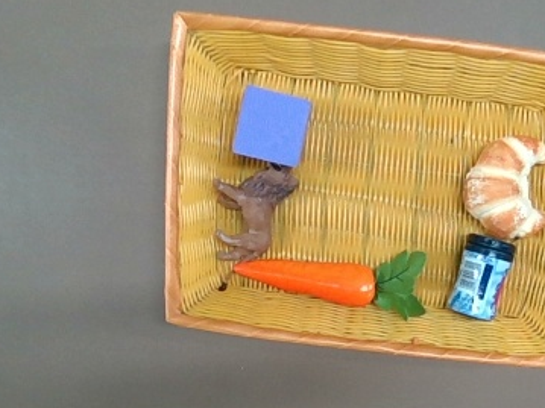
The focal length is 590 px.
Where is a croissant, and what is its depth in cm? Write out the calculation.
Pixel: (497, 184)
Endpoints: (503, 138), (508, 238)
Apparent span = sqrt((508 - 503)**2 + (238 - 138)**2) = 100 px
Physical span ~ 9.5 cm
Distance = focal length * physical span / apparent span = 590 * 9.5 / 100 = 56.0 cm
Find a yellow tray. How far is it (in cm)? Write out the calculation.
Pixel: (409, 108)
Endpoints: (361, 348), (395, 36)
Apparent span = sqrt((395 - 361)**2 + (348 - 36)**2) = 314 px
Physical span ~ 28.3 cm
Distance = focal length * physical span / apparent span = 590 * 28.3 / 314 = 53.2 cm
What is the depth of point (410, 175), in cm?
59.1
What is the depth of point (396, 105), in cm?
58.3
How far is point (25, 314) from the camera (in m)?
0.61
